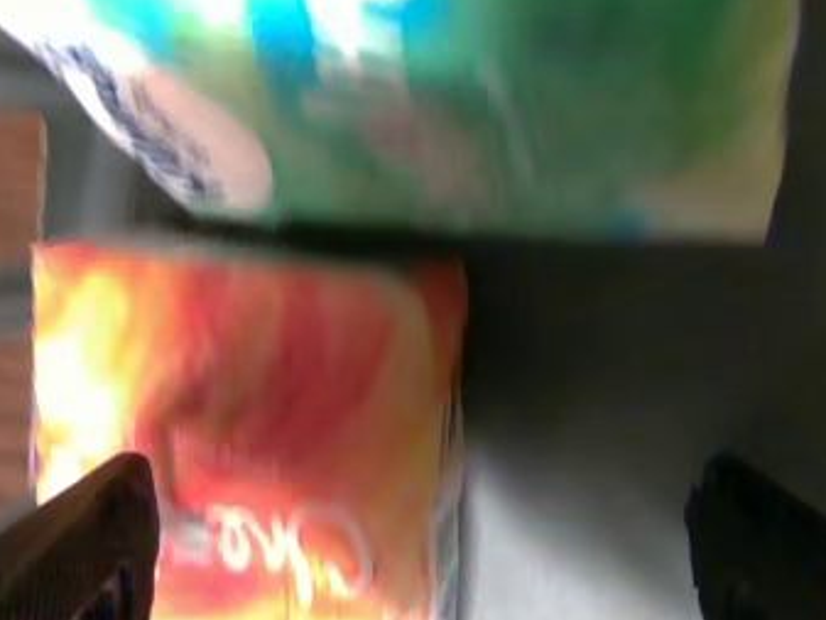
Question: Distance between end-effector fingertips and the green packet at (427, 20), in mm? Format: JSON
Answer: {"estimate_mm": 60}

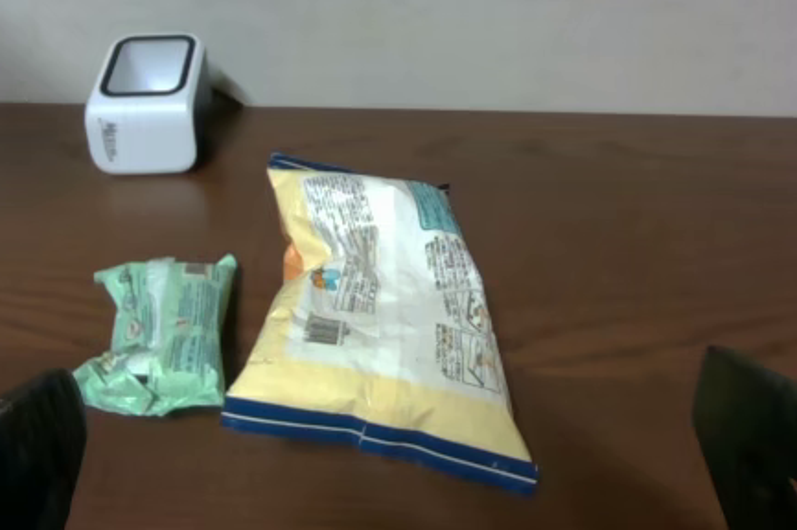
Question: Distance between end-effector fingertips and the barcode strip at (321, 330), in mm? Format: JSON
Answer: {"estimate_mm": 174}

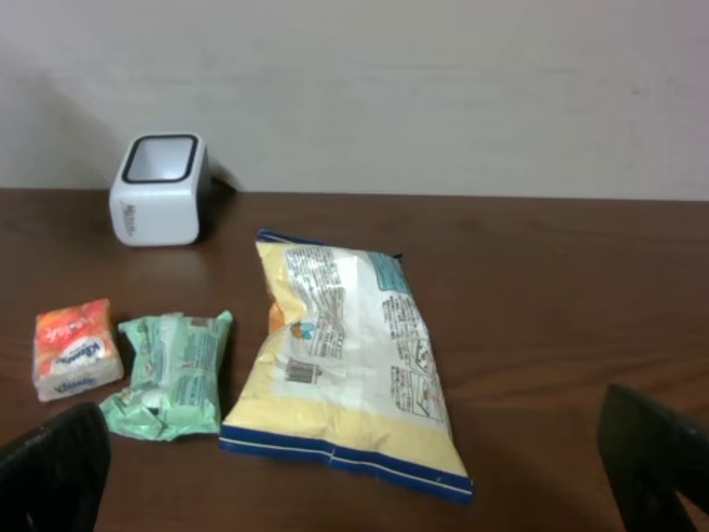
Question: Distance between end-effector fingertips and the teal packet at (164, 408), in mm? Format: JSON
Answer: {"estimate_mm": 214}

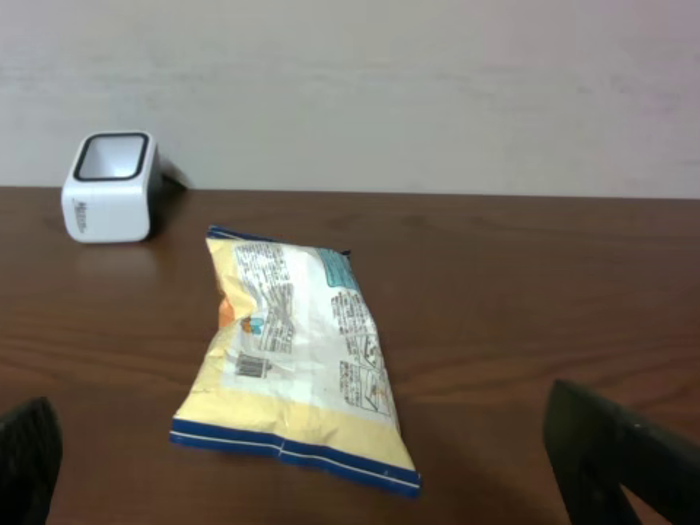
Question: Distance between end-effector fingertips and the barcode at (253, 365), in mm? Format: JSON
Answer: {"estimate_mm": 176}

